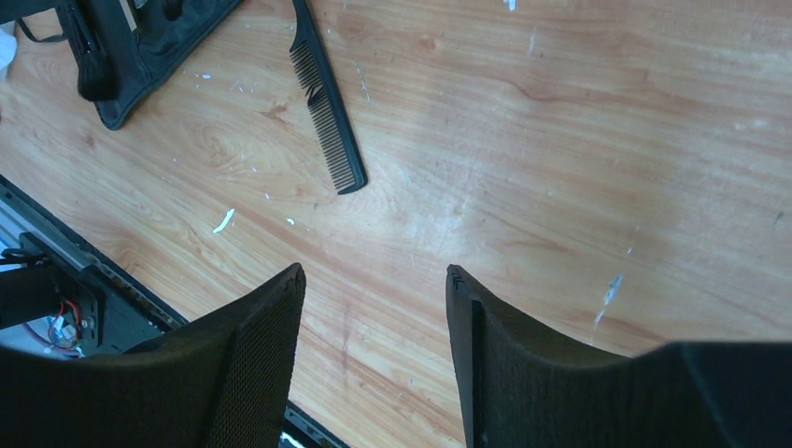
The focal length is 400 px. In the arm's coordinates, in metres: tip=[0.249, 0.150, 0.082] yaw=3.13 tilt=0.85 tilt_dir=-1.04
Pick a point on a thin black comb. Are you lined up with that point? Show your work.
Thin black comb: at (309, 58)
Going straight down, the gripper lands at: (452, 239)
Error right in the image ≈ -0.090 m
Error up in the image ≈ 0.100 m
Image right, in the arm's axes = (cos(yaw), sin(yaw)) = (cos(3.13), sin(3.13)) = (-1.000, 0.012)
Image up, in the arm's axes = (-sin(yaw), cos(yaw)) = (-0.012, -1.000)
Move = error right × image right + error up × image up = -0.090 × (-1.000, 0.012) + 0.100 × (-0.012, -1.000) = (0.089, -0.101) m
New position = tip + move = (0.249, 0.150) + (0.089, -0.101) = (0.338, 0.049) m
Distance to move = √(0.089² + (-0.101)²) = 0.135 m
Lined up (within 0.02 m)? 0.135 ≥ 0.02, so no
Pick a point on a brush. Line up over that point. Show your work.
Brush: at (97, 86)
Going straight down, the gripper lands at: (452, 239)
Error right in the image ≈ -0.314 m
Error up in the image ≈ 0.101 m
Image right, in the arm's axes = (cos(yaw), sin(yaw)) = (cos(3.13), sin(3.13)) = (-1.000, 0.012)
Image up, in the arm's axes = (-sin(yaw), cos(yaw)) = (-0.012, -1.000)
Move = error right × image right + error up × image up = -0.314 × (-1.000, 0.012) + 0.101 × (-0.012, -1.000) = (0.313, -0.105) m
New position = tip + move = (0.249, 0.150) + (0.313, -0.105) = (0.562, 0.045) m
Distance to move = √(0.313² + (-0.105)²) = 0.330 m
Lined up to begin with (within 0.02 m)? 0.330 ≥ 0.02, so no
